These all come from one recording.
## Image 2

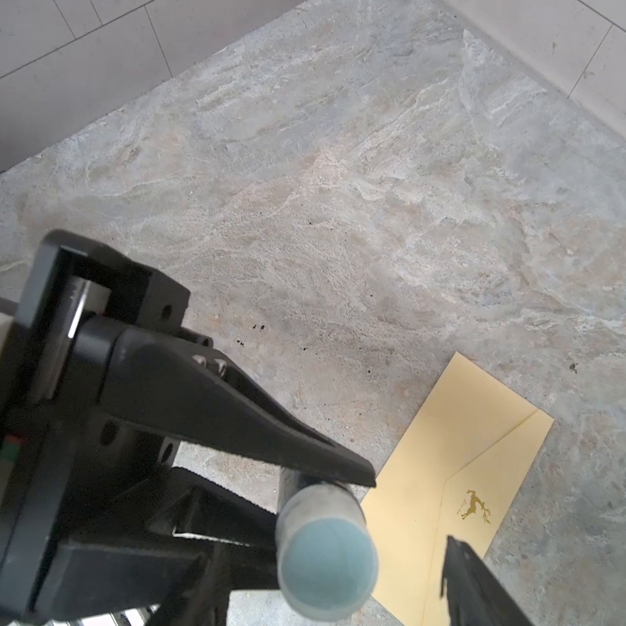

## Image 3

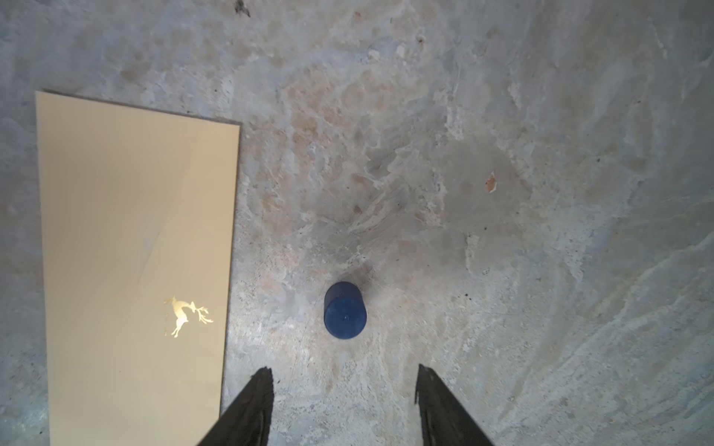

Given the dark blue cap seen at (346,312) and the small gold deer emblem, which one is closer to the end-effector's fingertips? dark blue cap
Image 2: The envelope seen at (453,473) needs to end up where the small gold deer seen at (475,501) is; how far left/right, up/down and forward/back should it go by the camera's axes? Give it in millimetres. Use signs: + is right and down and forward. (18, 21, -8)
